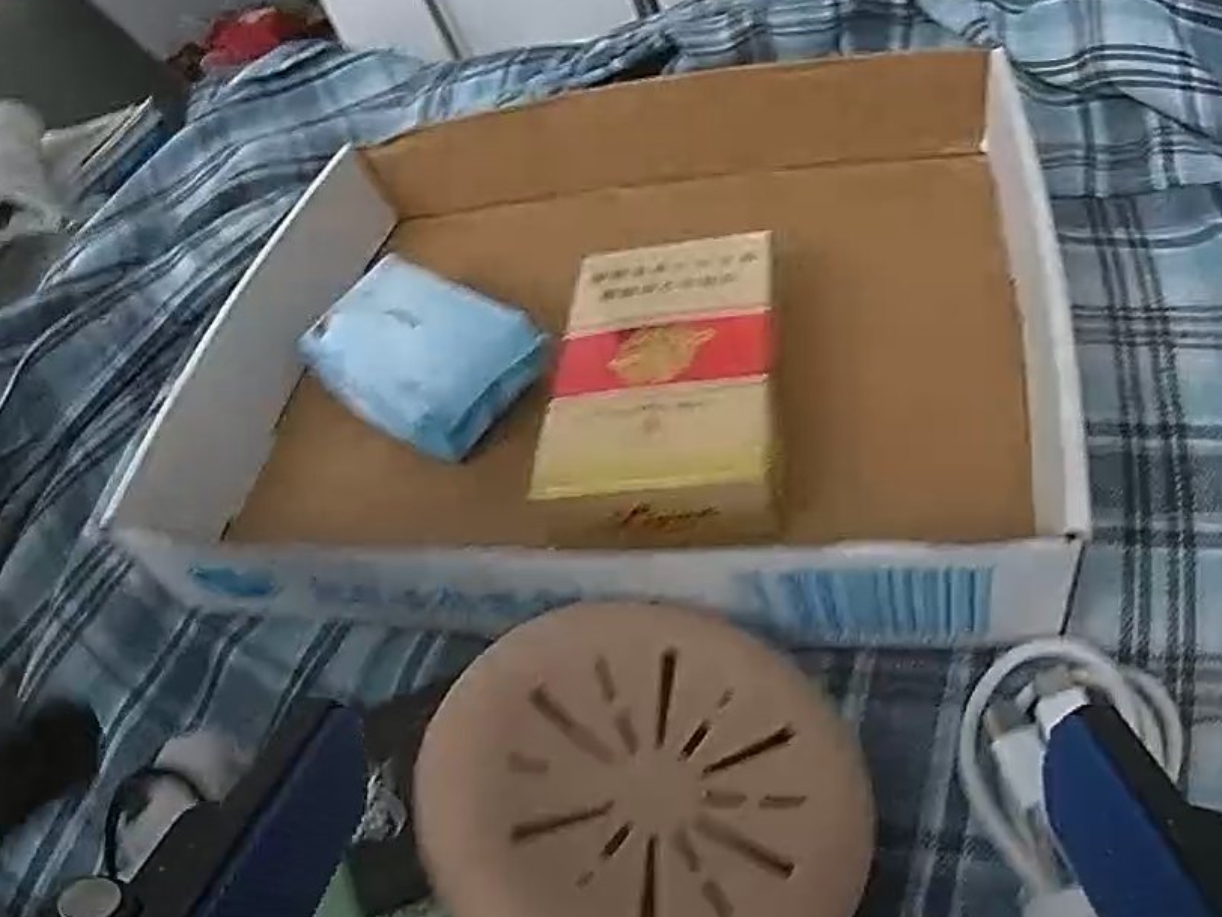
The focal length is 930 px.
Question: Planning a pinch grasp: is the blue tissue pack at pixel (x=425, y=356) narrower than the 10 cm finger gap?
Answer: Yes

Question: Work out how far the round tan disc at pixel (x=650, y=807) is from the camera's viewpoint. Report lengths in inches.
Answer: About 5.9 in

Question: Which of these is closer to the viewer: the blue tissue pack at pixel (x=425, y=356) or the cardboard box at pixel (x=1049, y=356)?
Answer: The cardboard box

